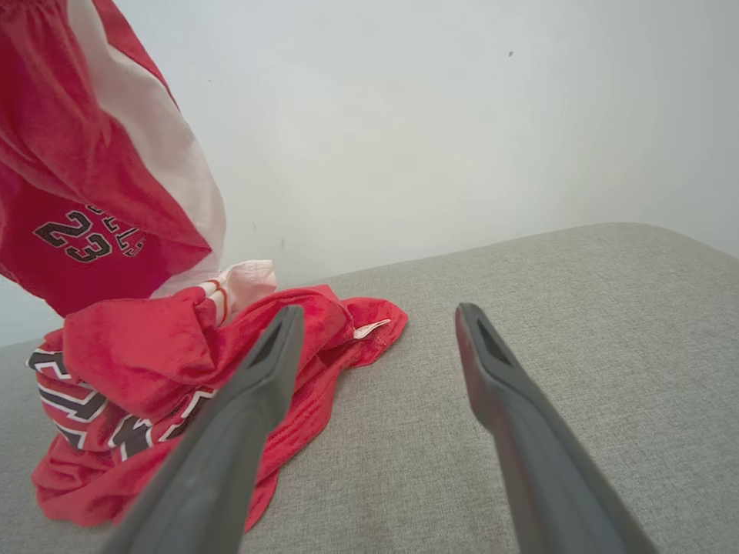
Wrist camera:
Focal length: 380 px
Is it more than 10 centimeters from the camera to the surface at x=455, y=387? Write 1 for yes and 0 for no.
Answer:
1
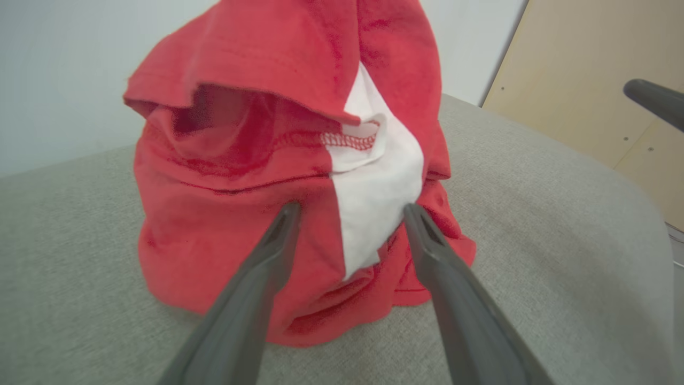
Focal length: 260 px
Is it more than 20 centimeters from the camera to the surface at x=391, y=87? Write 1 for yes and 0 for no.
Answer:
0
